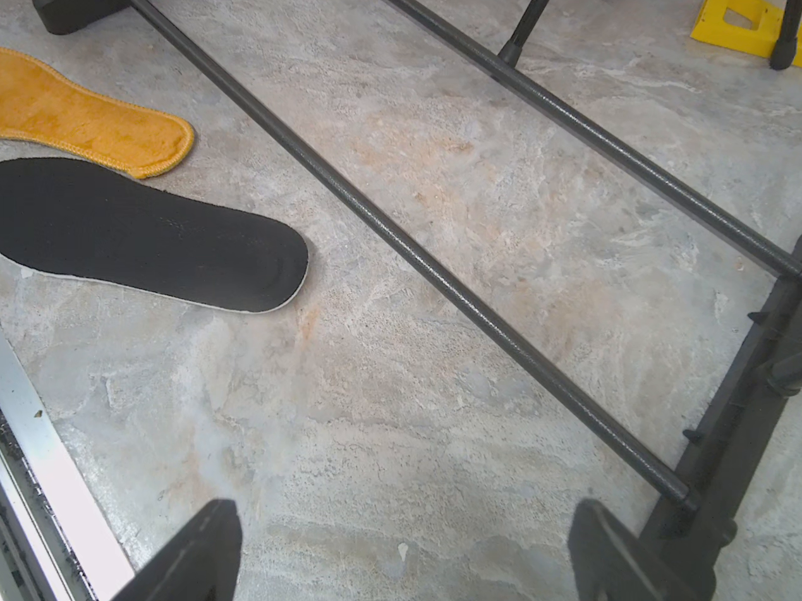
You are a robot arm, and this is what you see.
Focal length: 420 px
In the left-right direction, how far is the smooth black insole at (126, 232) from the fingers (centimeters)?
Maybe 18.3 cm left.

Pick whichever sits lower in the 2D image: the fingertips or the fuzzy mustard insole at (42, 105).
The fingertips are lower in the 2D image.

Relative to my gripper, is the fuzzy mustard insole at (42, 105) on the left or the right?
The answer is left.

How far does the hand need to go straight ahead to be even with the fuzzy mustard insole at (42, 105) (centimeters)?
Approximately 28.0 cm.

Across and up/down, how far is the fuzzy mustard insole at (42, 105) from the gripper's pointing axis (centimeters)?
It's 27.8 cm left and 5.1 cm up in the gripper's frame.

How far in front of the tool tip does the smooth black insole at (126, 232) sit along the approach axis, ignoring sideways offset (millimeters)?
Approximately 199 mm.

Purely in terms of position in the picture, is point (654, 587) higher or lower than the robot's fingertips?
In the picture, point (654, 587) appears lower than the robot's fingertips.

